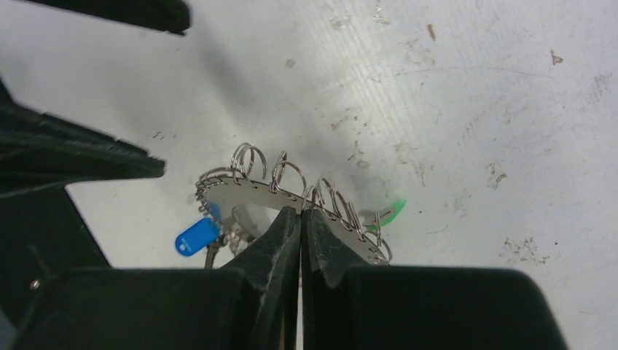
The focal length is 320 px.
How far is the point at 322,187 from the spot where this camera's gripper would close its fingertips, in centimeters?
11.9

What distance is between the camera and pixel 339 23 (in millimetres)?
241

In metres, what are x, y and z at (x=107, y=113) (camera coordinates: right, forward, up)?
(-0.174, 0.274, 0.053)

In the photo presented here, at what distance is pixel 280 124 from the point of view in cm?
26.1

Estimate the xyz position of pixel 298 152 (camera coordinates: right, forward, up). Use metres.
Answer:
(-0.007, 0.263, 0.019)

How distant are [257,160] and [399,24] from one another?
154 mm

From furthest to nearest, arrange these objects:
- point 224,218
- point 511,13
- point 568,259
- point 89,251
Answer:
1. point 89,251
2. point 568,259
3. point 511,13
4. point 224,218

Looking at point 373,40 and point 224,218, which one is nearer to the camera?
point 224,218

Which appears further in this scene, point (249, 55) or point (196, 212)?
point (196, 212)

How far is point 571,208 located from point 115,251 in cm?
39.9

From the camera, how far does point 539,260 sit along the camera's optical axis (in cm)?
25.9

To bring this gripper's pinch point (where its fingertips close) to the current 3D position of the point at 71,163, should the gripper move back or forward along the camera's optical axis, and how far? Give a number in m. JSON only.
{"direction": "back", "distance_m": 0.054}

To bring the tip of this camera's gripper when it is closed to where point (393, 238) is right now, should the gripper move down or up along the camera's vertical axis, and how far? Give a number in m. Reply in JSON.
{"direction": "down", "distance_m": 0.036}

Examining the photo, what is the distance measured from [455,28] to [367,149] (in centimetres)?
11.0

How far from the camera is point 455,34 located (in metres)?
0.234

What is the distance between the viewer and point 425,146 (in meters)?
0.252

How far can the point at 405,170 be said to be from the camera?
0.844 feet

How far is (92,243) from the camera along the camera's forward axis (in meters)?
0.301

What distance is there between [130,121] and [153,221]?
0.091 meters

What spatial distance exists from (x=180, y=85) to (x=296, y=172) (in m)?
0.121

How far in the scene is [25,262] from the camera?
0.310 meters

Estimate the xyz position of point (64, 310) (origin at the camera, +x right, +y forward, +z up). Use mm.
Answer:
(-24, 31, -14)

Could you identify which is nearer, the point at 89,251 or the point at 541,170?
the point at 541,170

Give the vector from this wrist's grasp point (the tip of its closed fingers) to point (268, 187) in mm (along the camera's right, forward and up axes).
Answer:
(-18, 24, 11)

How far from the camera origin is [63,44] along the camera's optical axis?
0.876 feet

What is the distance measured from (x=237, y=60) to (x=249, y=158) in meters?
0.080

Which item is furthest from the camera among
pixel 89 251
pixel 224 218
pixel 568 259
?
pixel 89 251
